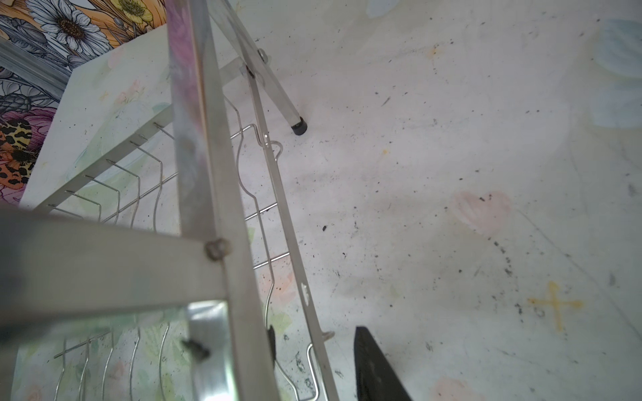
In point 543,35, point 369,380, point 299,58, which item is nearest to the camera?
point 369,380

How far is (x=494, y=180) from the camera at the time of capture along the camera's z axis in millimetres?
168

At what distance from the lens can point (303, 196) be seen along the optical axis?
0.22 meters

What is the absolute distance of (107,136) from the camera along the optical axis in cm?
40.7

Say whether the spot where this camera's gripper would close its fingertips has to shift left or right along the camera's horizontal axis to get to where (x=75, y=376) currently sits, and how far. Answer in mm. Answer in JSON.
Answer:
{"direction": "left", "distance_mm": 302}

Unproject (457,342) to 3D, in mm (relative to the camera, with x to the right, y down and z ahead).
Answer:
(97, 82, 153)

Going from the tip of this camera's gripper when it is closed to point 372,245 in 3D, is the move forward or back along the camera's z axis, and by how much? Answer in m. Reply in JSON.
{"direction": "forward", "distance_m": 0.094}

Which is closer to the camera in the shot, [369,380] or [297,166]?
[369,380]

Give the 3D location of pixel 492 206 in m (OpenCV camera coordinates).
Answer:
(0.130, -0.004, 0.165)

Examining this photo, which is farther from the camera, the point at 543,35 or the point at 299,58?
the point at 299,58

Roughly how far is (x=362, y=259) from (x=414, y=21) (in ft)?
0.75

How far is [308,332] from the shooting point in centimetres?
19.0

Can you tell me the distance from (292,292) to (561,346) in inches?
7.16

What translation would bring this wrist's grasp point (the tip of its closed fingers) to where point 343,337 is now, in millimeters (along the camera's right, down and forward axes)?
(24, 43, 86)

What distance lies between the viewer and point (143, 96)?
39.4 cm

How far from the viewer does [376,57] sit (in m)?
0.23

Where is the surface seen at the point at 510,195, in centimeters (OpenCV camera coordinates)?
(14.1, -1.1, 16.2)

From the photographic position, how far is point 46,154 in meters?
0.49

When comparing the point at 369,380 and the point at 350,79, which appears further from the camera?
the point at 350,79

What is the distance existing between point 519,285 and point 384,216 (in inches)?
3.81

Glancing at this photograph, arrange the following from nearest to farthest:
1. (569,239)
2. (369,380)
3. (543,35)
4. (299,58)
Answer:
(369,380)
(569,239)
(543,35)
(299,58)

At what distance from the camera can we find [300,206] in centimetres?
22.3

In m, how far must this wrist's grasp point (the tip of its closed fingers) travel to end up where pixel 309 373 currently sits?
0.11

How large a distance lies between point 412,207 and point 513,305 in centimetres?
8.7

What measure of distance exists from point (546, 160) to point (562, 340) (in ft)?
0.36

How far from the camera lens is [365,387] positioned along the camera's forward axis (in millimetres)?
73

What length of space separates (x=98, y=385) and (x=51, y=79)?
0.71 metres
